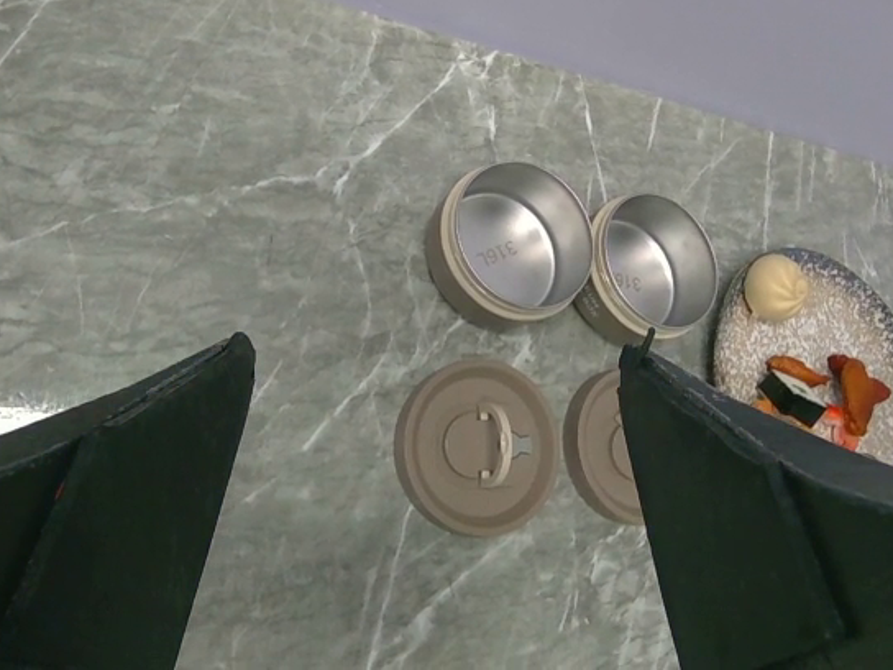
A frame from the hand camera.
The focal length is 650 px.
Any idea how wide the beige ball is?
A: 5.4 cm
B: 3.3 cm
C: 1.3 cm
D: 2.0 cm
A: 5.4 cm
From the camera, how far is the beige ball?
A: 13.3 cm
B: 54.7 cm
C: 26.9 cm
B: 54.7 cm
What's the as-the-crow-flies distance from the beige ball at column 777, row 288 to the speckled plate at column 846, row 317?
A: 27.3 cm
B: 3.6 cm
C: 7.1 cm
D: 13.9 cm
D: 13.9 cm
